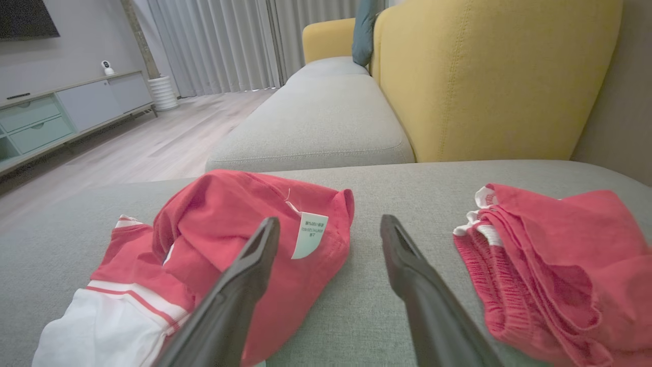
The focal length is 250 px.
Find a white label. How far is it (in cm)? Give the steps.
Position in the image: (310, 234)
Edge pixels: (307, 255), (313, 213)
Size in pixels = sqrt((313 - 307)^2 + (255 - 213)^2) = 42 px
Physical size: about 3.2 cm
Depth = focal length * physical size / size in pixels = 250 * 3.2 / 42 = 19.0 cm
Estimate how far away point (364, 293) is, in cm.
22.0
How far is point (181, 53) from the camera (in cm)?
341.4
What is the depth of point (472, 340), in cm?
5.9
